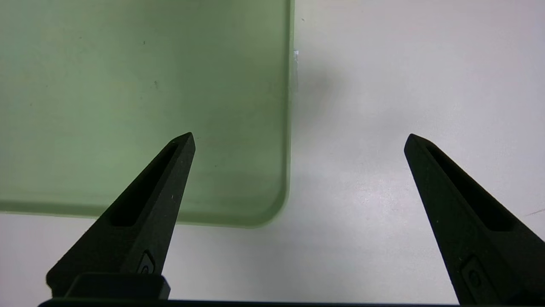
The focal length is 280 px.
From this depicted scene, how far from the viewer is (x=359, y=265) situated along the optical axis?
24.0cm

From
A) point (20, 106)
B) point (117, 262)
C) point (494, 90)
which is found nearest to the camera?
point (117, 262)

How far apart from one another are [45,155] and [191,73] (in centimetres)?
15.2

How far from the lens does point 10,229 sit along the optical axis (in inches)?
10.21

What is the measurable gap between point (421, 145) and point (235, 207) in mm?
164

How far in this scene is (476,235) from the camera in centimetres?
7.7

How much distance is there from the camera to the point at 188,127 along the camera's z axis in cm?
22.9

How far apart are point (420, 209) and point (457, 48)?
0.13 meters

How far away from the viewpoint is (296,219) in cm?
23.7

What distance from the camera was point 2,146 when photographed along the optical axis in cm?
24.4

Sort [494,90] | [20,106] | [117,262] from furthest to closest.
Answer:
[20,106] → [494,90] → [117,262]

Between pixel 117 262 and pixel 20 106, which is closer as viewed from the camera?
pixel 117 262

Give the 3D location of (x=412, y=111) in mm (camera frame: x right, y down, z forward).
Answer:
(108, -36, 217)

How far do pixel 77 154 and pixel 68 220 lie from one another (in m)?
0.06

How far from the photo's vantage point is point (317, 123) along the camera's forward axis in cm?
22.3

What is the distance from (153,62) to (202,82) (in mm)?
43

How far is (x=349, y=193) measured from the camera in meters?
0.23

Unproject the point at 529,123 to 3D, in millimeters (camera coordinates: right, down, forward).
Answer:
(196, -26, 212)

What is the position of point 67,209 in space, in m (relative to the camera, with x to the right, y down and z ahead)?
(-0.188, 0.047, 0.249)

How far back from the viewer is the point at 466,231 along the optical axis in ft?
0.27

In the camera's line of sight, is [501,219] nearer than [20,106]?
Yes

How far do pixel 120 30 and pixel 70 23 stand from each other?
0.04m
